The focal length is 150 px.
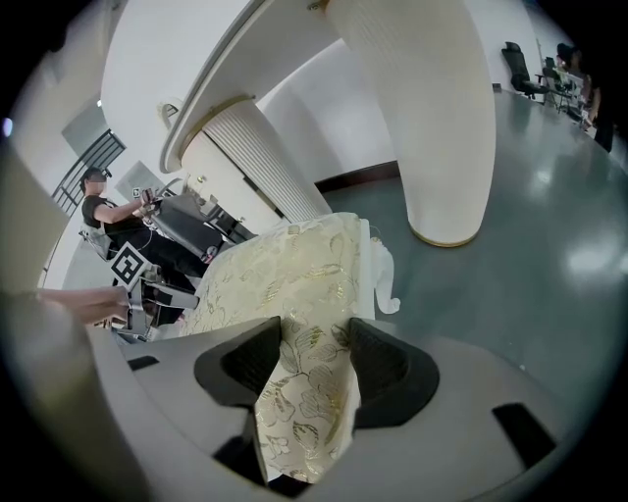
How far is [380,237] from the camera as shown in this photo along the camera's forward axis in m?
0.611

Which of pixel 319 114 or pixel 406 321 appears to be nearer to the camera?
pixel 406 321

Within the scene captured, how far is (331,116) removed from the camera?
0.622 meters

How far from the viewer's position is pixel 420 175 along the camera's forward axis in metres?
0.328

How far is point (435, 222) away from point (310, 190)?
0.521 metres

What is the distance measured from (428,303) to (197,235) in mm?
2168

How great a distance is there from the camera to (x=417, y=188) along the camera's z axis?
366mm

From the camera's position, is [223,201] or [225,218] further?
[225,218]

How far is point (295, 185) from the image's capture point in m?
0.597

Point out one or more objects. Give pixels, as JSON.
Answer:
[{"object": "cushion", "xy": [284, 271]}]

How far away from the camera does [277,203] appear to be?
22.71 inches

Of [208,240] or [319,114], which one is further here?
[208,240]

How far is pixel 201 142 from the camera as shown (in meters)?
0.360

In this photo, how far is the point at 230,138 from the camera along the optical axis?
1.288ft

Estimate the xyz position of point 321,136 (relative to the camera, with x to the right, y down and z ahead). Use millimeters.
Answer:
(33, -625, 737)

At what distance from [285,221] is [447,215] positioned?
59.0 cm

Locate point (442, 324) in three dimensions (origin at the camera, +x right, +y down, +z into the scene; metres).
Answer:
(0.361, 0.223, 0.319)

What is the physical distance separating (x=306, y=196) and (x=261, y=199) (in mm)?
205
